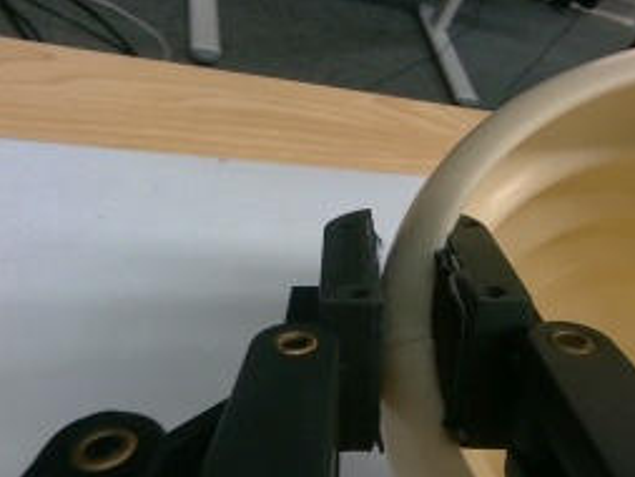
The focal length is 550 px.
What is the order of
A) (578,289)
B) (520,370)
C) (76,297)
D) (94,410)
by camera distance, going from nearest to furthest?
(520,370) → (578,289) → (94,410) → (76,297)

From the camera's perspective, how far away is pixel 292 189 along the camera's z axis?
273 mm

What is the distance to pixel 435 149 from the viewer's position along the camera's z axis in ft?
1.200

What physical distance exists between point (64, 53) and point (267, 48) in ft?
3.994

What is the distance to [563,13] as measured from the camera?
2.309 m

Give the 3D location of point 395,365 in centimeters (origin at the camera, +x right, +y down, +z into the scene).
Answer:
(1.3, 2.1, 9.0)

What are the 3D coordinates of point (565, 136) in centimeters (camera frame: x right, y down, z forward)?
(5.4, -2.2, 11.6)

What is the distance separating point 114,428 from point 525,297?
5.5 cm

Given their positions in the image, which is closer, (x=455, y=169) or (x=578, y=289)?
(x=455, y=169)

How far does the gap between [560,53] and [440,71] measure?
714 mm

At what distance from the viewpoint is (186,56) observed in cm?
133.4

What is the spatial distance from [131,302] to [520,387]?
168 millimetres

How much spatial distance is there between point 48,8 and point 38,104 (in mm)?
1202

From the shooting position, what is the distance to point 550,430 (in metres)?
0.062

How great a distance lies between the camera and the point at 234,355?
20.9cm

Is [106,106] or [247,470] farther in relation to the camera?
[106,106]

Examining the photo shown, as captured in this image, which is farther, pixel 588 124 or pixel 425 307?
pixel 588 124

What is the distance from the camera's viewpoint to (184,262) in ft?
0.747

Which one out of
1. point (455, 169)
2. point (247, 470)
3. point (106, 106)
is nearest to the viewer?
point (247, 470)

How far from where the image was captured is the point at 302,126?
1.104ft

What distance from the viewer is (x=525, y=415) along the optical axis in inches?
2.86

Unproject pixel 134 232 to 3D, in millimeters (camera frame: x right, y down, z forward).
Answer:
(-75, -3, 229)

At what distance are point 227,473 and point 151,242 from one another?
7.36 inches
